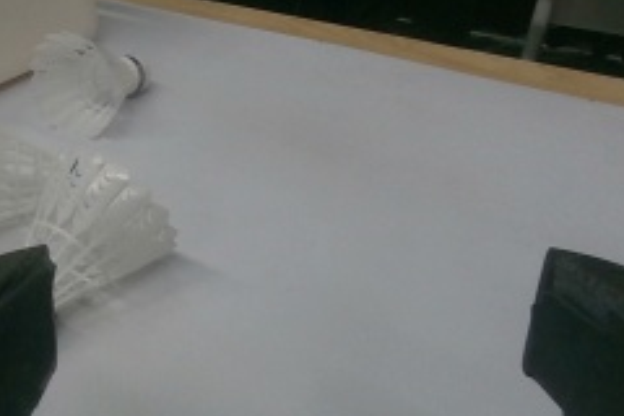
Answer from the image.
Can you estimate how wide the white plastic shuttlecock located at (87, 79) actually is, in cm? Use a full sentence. The physical width of the white plastic shuttlecock located at (87, 79) comes out to 5.9 cm.
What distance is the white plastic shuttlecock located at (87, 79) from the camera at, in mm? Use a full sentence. Relative to the camera, the white plastic shuttlecock located at (87, 79) sits at a depth of 368 mm.
